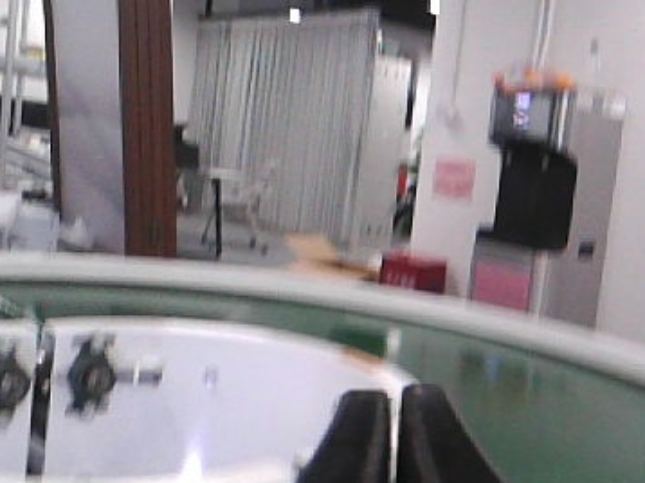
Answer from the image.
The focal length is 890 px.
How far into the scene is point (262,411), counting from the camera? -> About 1.2 m.
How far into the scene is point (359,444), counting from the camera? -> About 0.1 m.
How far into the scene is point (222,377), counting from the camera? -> About 1.2 m.
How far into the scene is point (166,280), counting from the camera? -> About 1.7 m.
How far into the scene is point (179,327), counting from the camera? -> About 1.2 m.
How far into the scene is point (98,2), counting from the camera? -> About 2.2 m.
